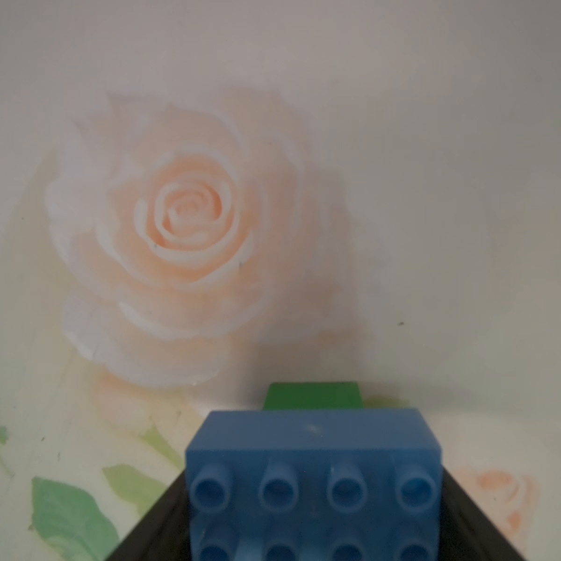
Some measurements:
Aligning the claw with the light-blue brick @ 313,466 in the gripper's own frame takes 0.0 cm left and 2.1 cm up.
